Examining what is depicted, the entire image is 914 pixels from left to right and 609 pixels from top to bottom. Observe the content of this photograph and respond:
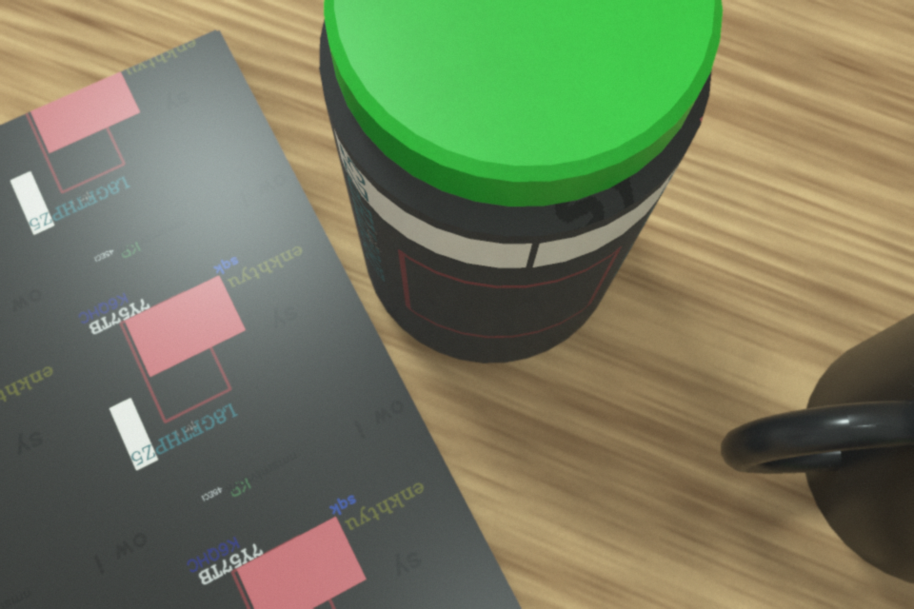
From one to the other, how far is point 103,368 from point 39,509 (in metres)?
0.042

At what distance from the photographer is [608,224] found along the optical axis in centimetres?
18.0

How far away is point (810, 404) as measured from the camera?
0.279 meters

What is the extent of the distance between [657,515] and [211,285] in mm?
145

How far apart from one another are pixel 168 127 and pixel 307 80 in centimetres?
4.7

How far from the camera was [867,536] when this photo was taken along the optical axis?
25.4 cm

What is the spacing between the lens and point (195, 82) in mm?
296

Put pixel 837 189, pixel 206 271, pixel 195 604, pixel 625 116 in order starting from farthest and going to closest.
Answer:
pixel 837 189 > pixel 206 271 > pixel 195 604 > pixel 625 116

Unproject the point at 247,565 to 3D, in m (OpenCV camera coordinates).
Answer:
(-0.057, 0.071, 0.257)

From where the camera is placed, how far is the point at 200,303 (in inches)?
10.90

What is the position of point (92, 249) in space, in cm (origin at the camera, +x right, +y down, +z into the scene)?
(-10.8, -1.6, 28.1)

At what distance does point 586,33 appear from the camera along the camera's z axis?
0.163 metres

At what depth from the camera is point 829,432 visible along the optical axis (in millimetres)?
203

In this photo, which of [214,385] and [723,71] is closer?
[214,385]

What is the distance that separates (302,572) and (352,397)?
49 mm

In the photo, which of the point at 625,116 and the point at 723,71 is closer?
the point at 625,116

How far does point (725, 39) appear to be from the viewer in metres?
0.316

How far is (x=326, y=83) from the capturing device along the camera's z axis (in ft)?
0.594

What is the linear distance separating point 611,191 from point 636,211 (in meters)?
0.013

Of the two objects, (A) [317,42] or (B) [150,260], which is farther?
(A) [317,42]

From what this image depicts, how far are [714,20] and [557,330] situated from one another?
0.109 metres

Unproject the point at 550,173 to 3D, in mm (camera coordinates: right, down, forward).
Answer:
(15, -22, 157)

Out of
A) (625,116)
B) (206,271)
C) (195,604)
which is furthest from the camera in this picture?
(206,271)
